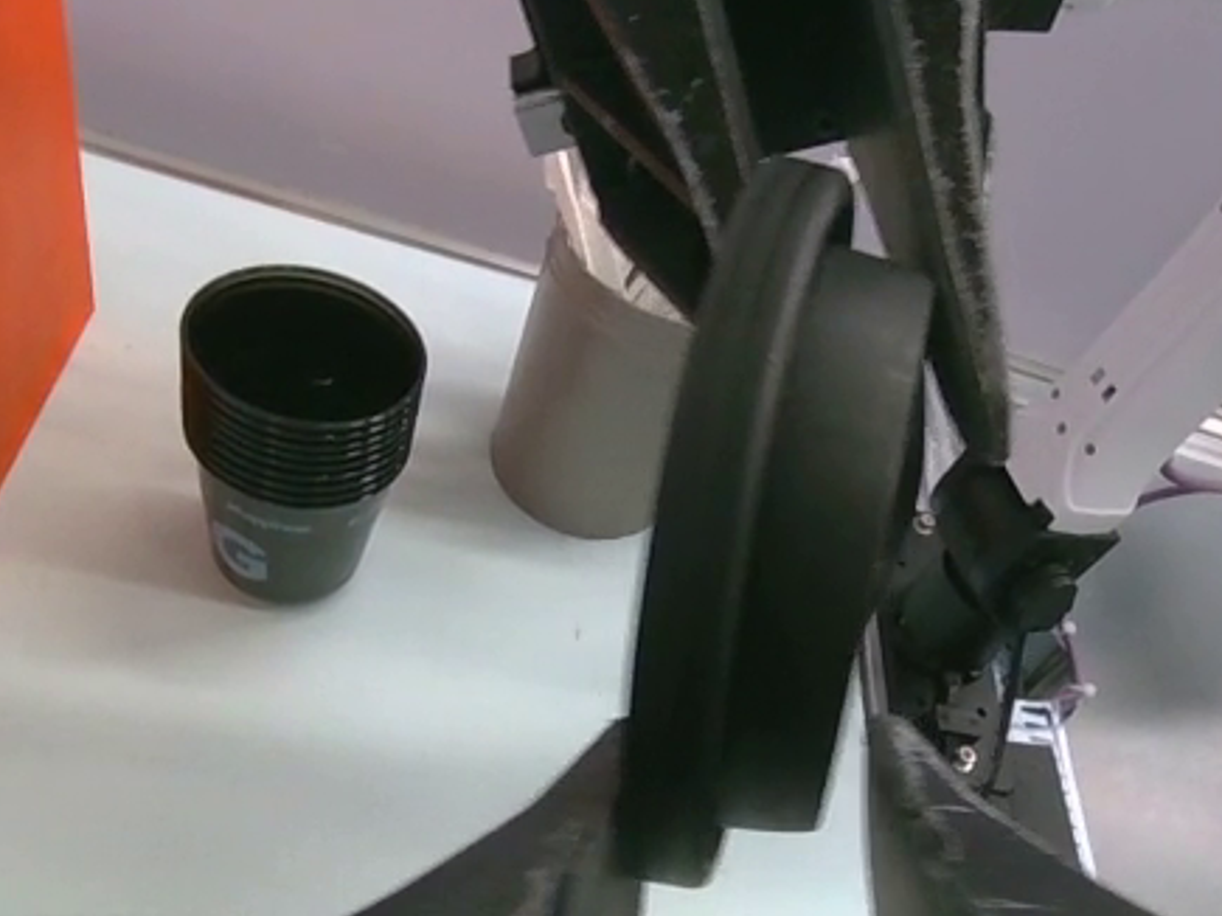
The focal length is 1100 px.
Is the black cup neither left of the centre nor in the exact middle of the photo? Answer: No
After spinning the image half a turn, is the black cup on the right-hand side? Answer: Yes
